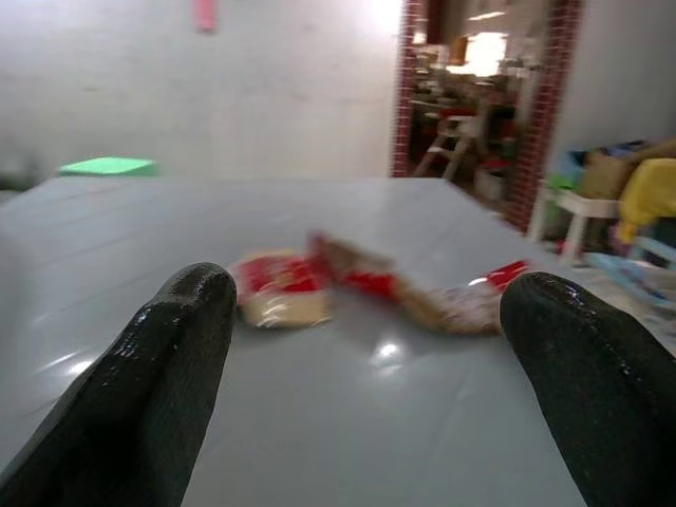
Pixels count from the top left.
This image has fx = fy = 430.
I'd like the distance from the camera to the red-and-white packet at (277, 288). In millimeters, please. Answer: ~393 mm
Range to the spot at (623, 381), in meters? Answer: ~0.067 m
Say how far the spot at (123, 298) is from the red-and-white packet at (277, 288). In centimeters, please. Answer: ~14.6 cm
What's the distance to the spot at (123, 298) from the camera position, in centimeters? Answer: ~40.1 cm
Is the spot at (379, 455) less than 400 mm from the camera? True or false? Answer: true
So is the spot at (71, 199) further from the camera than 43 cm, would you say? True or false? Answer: true
